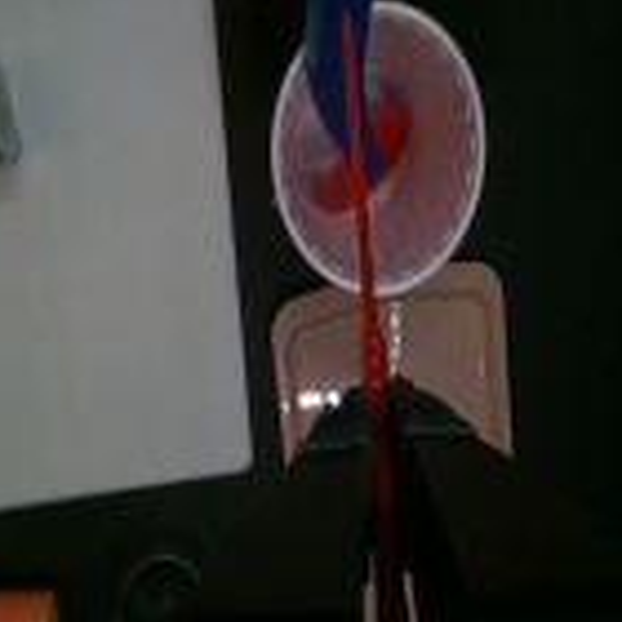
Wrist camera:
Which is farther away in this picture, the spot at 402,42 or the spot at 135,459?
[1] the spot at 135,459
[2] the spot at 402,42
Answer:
1
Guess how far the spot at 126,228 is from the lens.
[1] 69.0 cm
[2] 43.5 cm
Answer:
2
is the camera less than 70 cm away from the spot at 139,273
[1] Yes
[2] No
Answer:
1
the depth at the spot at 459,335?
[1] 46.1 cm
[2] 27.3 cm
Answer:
1
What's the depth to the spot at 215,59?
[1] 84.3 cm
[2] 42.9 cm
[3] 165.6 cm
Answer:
2
